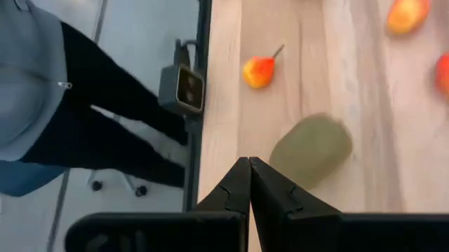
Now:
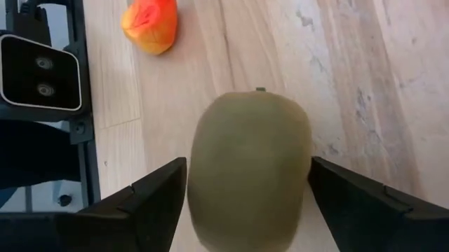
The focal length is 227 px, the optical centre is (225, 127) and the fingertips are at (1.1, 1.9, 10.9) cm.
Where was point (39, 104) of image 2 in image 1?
[187, 104]
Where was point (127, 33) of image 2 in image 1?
[246, 75]
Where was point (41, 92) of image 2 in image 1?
[188, 97]
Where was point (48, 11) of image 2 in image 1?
[189, 49]
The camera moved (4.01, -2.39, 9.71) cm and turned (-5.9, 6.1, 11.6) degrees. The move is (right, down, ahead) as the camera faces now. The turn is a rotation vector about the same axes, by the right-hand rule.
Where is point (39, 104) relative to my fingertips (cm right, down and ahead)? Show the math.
In image 1: (187, 104)
Lens distortion: small
Without the rotation = (187, 104) rotated by (5.9, -6.1, -11.6) degrees = (155, 90)
Shift in x = 155 - 39 = 116 px
Pixels from centre = 155 - 225 = -70 px
Depth = (focal length * move right - pixels from centre * move ahead) / shift = (227 * 4.01 - (-70) * 9.71) / 116 = (910.27 - (-679.7)) / 116 = 1589.97 / 116 = 13.7 cm
Right of the camera: about -11.4 cm
Down from the camera: about -1.4 cm
Offset = (right, down, depth) - fingertips = (-11.4, -1.4, 13.7) - (1.1, 1.9, 10.9) = (-12.5, -3.3, 2.8) cm
Between the fingers? no
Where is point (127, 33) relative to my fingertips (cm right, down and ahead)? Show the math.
In image 1: (246, 75)
Lens distortion: small
Without the rotation = (246, 75) rotated by (5.9, -6.1, -11.6) degrees = (209, 49)
Shift in x = 209 - 127 = 82 px
Pixels from centre = 209 - 225 = -16 px
Depth = (focal length * move right - pixels from centre * move ahead) / shift = (227 * 4.01 - (-16) * 9.71) / 82 = (910.27 - (-155.36)) / 82 = 1065.63 / 82 = 13.0 cm
Right of the camera = (x - centre x) * depth / focal length = (127 - 225) * 13.0 / 227 = -5.6 cm
Down from the camera = (y - centre y) * depth / focal length = (33 - 127) * 13.0 / 227 = -5.4 cm
Offset = (right, down, depth) - fingertips = (-5.6, -5.4, 13.0) - (1.1, 1.9, 10.9) = (-6.7, -7.3, 2.1) cm
Between the fingers? no
